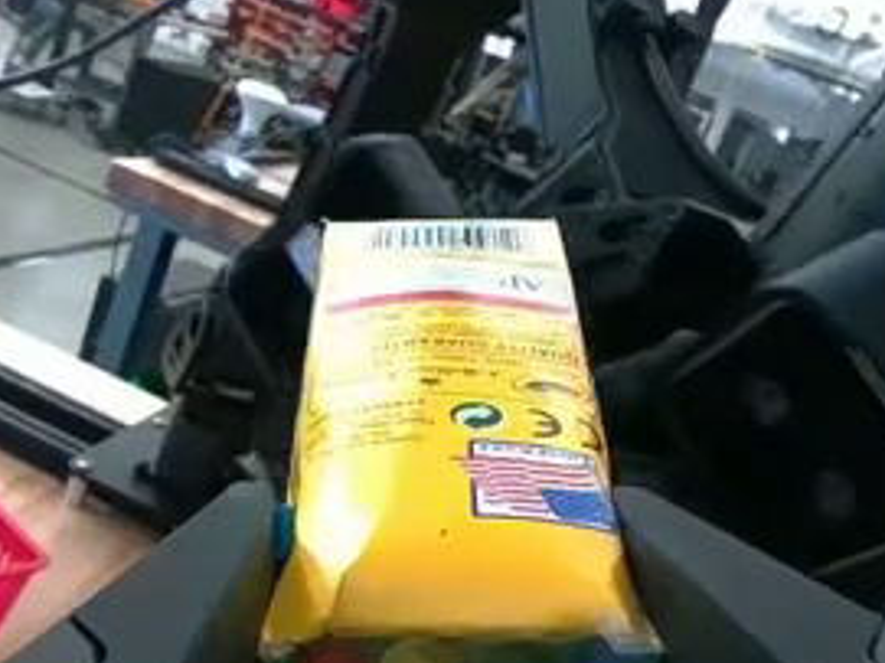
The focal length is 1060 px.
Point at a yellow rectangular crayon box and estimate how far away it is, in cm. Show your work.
Location: (452, 475)
Edges: (292, 466), (612, 486)
Size in pixels = sqrt((612 - 292)**2 + (486 - 466)**2) = 321 px
True size ~ 3.1 cm
Distance = focal length * true size / size in pixels = 1060 * 3.1 / 321 = 10.2 cm
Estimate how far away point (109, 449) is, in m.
0.664
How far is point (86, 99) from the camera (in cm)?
526.5
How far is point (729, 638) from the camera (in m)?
0.079
